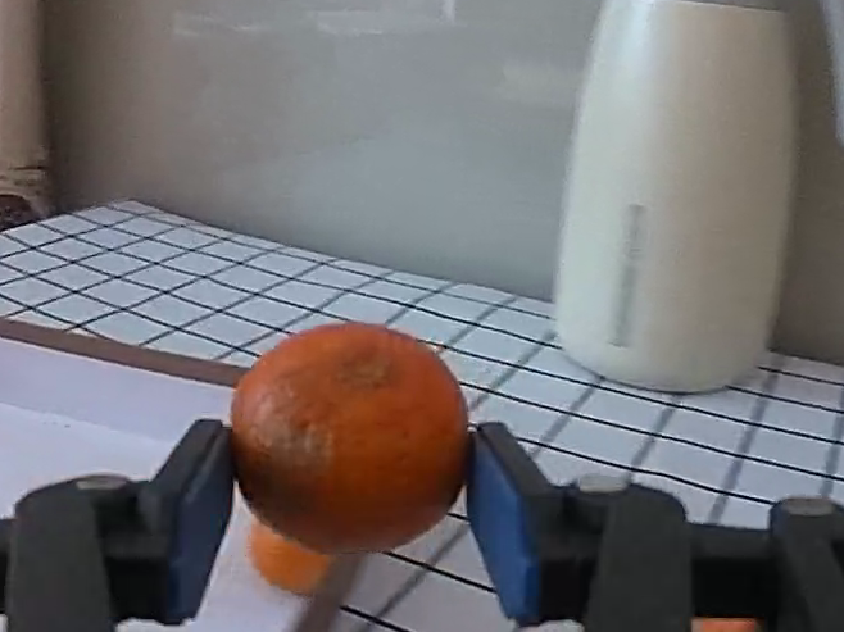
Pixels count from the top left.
How wide is the tangerine @ (350,436), for grasping purposes? (Unit: m) Return JSON.
Answer: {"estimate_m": 0.033}
Range to the tangerine @ (350,436)? (Unit: m) Return JSON.
Answer: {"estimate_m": 0.127}
